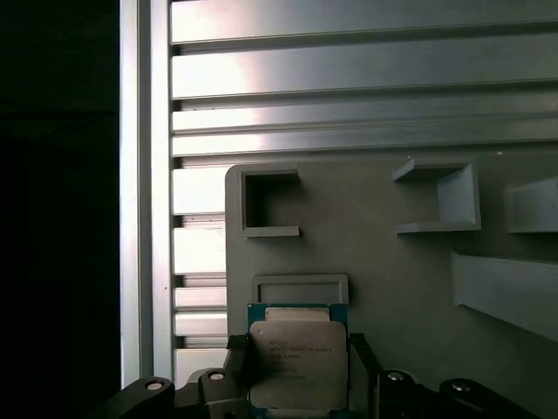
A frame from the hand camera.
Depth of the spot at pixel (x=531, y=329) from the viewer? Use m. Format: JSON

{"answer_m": 0.145}

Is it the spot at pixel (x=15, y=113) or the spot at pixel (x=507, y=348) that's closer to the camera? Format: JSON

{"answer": "spot at pixel (x=507, y=348)"}

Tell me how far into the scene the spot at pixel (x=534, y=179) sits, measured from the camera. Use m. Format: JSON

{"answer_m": 0.216}

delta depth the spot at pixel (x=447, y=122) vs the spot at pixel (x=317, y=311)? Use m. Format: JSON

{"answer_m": 0.069}

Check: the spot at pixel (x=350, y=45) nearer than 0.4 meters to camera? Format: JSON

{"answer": true}

